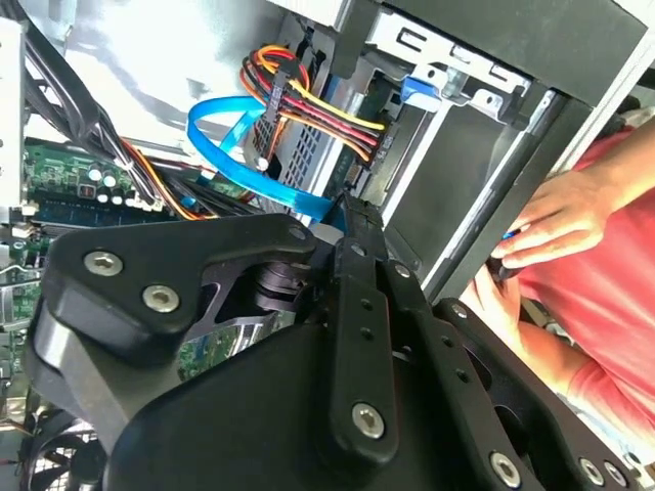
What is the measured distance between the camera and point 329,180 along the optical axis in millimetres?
198

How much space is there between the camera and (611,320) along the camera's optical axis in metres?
0.622

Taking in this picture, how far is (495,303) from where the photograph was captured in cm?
48.7

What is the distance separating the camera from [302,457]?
2.38 inches

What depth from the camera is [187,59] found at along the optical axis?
0.275 meters

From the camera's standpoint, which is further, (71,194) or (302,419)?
(71,194)

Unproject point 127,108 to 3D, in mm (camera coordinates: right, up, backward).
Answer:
(-138, 94, -282)

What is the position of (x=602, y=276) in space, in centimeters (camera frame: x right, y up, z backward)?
(43.4, -5.2, -63.0)

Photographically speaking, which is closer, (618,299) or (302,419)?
(302,419)

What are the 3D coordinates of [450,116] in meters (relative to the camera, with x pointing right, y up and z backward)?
(0.079, 0.080, -0.254)

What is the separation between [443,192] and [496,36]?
112 millimetres

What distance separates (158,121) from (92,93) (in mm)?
44

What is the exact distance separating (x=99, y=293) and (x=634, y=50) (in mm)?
222

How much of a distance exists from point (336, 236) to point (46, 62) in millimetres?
125

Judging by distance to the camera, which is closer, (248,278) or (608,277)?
(248,278)

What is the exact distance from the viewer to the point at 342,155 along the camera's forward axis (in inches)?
7.54

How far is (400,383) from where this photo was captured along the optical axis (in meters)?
0.083

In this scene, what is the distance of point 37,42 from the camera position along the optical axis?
5.62 inches

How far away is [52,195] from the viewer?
0.914 feet

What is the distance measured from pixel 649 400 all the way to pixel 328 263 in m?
0.701

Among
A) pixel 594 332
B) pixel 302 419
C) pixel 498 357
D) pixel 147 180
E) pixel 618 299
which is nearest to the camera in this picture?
pixel 302 419

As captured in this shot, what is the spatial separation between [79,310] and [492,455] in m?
0.071

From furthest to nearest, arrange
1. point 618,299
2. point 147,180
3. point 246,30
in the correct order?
point 618,299
point 246,30
point 147,180
